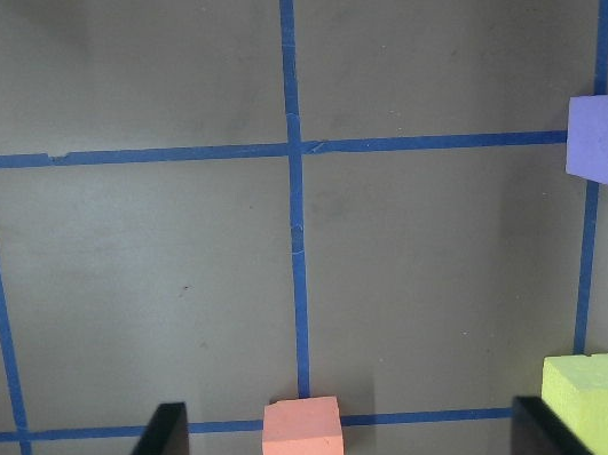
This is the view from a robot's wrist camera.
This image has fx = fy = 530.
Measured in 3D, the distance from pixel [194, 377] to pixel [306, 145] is 21.4 cm.
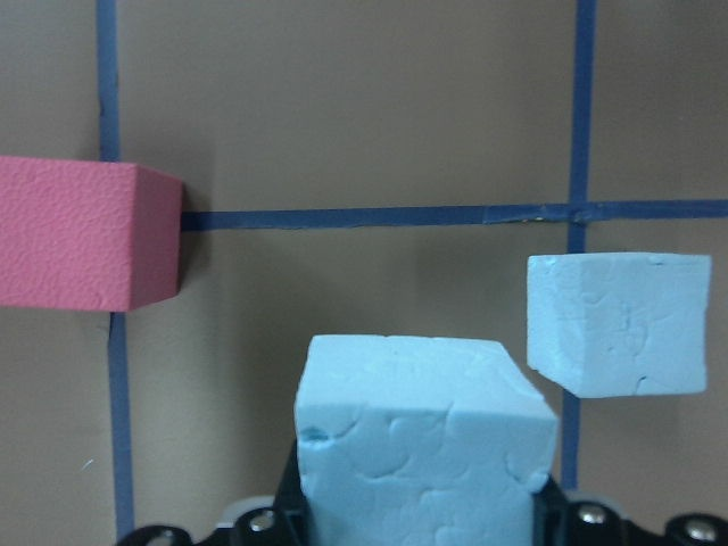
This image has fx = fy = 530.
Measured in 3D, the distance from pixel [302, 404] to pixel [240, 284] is 16.9 cm.
